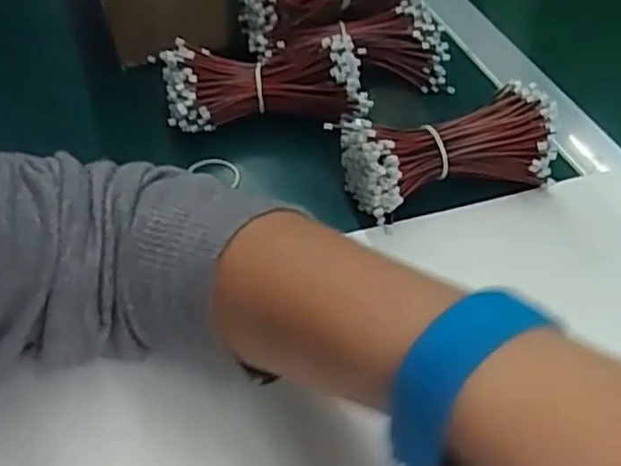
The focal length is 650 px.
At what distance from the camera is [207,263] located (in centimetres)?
24.5

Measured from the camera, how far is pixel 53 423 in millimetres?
295

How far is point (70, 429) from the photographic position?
0.964 ft

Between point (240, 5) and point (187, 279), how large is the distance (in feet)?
0.905

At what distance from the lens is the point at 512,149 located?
0.376 meters

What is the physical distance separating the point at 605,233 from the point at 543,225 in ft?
0.121

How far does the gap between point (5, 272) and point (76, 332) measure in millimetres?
40

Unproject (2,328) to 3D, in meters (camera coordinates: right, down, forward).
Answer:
(-0.116, 0.036, 0.249)

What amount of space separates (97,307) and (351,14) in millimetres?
282

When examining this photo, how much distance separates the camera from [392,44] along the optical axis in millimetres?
456

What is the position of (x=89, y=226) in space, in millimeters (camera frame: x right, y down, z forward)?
(-89, -3, 266)

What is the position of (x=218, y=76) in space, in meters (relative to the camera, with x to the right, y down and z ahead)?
(-0.058, -0.099, 0.415)

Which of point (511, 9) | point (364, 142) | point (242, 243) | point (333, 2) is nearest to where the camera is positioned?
point (242, 243)

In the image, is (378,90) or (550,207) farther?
(378,90)

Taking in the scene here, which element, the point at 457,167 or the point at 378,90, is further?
the point at 378,90

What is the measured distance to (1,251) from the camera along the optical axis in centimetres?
24.5

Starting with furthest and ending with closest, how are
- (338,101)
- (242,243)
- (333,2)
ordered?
(333,2) > (338,101) > (242,243)

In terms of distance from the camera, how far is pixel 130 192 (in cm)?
28.1

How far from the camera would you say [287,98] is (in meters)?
0.416

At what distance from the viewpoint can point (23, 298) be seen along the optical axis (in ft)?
0.820

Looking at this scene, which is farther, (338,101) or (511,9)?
(511,9)

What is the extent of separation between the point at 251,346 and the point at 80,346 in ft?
0.280
